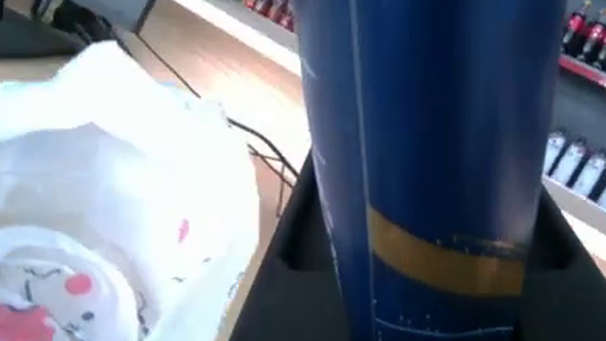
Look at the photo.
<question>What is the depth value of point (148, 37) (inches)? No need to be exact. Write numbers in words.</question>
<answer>thirty-one inches</answer>
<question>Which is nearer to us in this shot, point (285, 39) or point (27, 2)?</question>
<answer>point (285, 39)</answer>
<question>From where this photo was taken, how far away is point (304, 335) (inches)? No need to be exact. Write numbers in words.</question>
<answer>three inches</answer>
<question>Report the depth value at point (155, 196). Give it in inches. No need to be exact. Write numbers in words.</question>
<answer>fourteen inches</answer>
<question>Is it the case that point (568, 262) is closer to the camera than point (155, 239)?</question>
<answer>yes</answer>
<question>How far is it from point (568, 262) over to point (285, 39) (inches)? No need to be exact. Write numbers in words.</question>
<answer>twenty-two inches</answer>
